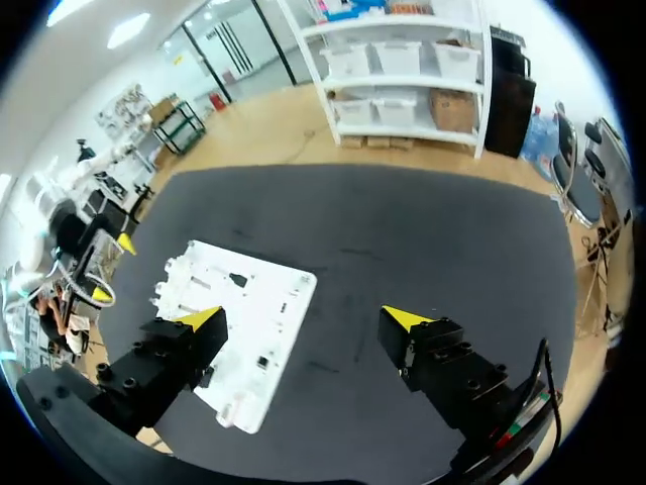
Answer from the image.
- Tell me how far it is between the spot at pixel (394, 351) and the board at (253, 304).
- 25.2 cm or so.
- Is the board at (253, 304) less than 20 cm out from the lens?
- no
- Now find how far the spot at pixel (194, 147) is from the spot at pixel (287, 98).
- Estimated: 150.0 cm.
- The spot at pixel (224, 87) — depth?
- About 285.6 cm from the camera.
